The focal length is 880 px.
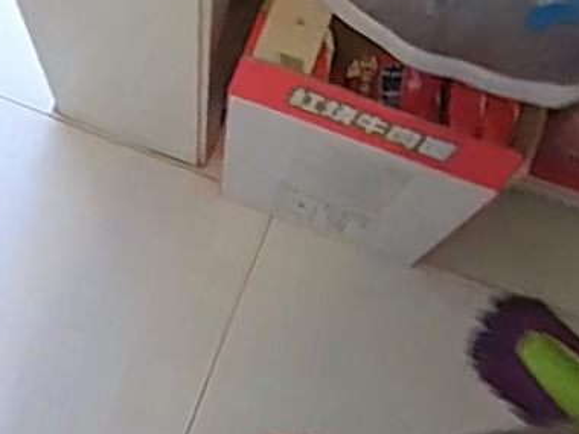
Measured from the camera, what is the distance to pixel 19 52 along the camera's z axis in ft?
4.779

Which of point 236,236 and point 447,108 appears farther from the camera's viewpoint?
point 236,236

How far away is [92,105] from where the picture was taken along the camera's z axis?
126.4 cm

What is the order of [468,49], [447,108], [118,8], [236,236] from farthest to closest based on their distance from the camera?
1. [236,236]
2. [118,8]
3. [447,108]
4. [468,49]

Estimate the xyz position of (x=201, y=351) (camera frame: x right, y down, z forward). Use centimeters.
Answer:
(-13.3, 20.1, 132.5)

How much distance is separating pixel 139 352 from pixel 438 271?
1.540 feet

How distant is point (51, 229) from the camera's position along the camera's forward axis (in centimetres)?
139.5

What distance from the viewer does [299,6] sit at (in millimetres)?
976

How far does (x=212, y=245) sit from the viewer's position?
133.2 cm

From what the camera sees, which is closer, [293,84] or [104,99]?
[293,84]

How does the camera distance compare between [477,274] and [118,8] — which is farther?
[477,274]

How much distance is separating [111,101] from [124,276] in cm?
28.5

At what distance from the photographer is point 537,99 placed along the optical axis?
942 mm

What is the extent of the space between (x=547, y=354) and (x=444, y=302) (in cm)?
16.0

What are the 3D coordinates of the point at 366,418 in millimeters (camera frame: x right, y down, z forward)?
(114, 302, 1350)

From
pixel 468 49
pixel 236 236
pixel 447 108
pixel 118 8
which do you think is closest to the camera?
pixel 468 49

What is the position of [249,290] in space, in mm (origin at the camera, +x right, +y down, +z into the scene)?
(-61, 108, 1314)

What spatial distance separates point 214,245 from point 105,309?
20.6 centimetres

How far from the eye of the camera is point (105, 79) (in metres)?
1.244

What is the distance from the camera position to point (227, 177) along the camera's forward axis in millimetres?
1271

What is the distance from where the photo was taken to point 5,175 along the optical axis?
4.658ft

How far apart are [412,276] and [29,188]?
24.62 inches

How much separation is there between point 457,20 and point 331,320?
25.04 inches
